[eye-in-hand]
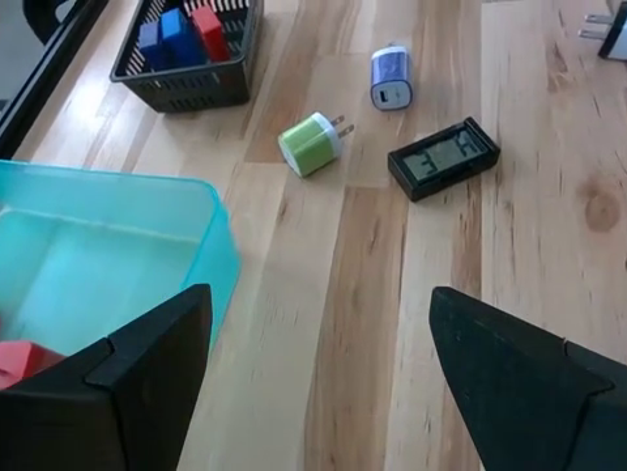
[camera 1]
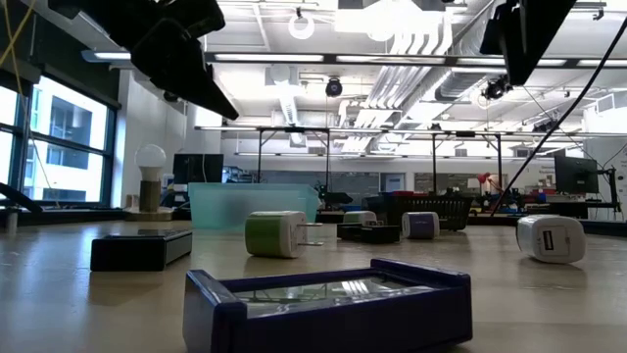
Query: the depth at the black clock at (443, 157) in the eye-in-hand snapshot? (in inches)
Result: approximately 11.1 in
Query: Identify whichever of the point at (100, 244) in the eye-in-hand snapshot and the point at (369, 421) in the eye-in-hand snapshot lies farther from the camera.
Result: the point at (100, 244) in the eye-in-hand snapshot
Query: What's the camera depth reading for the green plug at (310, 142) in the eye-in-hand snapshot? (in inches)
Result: approximately 11.4 in
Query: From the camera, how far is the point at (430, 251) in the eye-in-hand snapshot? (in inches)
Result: approximately 10.4 in
